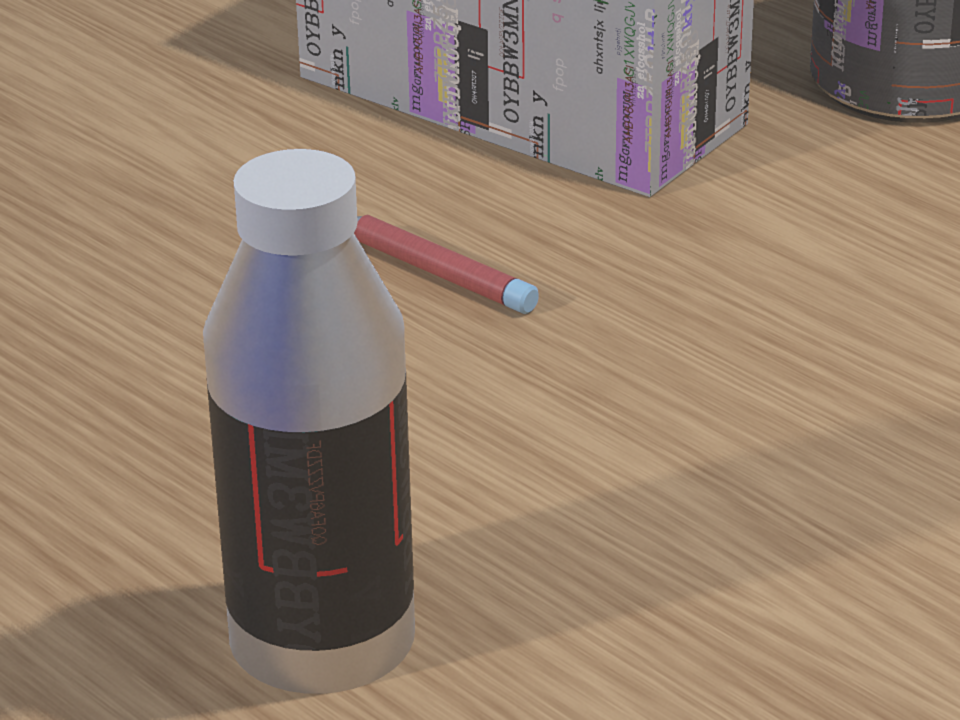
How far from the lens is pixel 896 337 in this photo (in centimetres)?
85.6

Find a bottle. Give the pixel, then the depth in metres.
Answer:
(310, 435), 0.668 metres

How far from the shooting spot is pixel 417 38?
3.164ft

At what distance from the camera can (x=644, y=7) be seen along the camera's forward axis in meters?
0.894

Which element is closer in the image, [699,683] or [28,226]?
[699,683]

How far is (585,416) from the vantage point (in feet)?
2.696

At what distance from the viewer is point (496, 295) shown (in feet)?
2.858

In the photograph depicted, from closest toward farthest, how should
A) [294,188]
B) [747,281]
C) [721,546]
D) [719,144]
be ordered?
[294,188]
[721,546]
[747,281]
[719,144]

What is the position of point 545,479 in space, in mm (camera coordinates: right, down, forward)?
(20, 36, 795)

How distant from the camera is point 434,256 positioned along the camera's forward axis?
886 millimetres

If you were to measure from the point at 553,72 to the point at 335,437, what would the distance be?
29.5cm

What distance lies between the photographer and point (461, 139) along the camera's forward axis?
0.970m

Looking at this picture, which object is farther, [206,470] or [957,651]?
[206,470]

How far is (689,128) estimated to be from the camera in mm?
939

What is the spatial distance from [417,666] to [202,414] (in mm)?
140

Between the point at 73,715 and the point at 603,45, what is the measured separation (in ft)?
1.063

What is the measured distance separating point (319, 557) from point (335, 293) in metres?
0.075

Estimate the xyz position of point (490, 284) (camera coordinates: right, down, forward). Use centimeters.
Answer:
(0.3, -2.5, 87.2)
